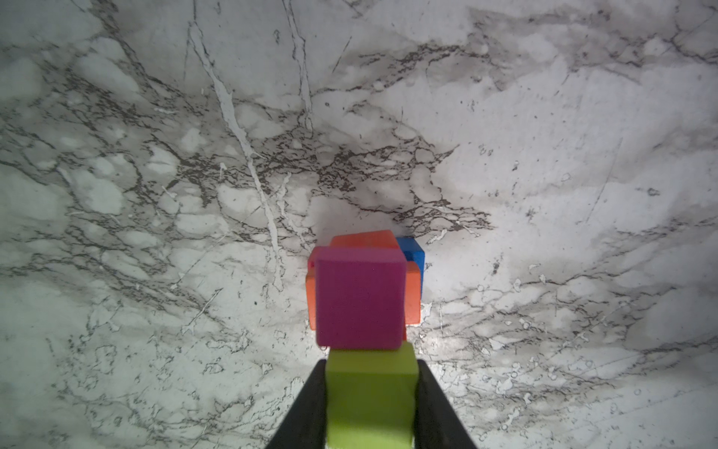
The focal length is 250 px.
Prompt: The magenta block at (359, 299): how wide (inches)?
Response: Maybe 1.2 inches.

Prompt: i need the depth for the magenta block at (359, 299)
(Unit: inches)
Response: The camera is 3.3 inches from the magenta block at (359, 299).

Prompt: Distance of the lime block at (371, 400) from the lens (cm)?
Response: 7.8 centimetres or so.

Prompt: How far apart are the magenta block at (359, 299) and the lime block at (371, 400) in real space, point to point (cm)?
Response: That's roughly 2.9 centimetres.

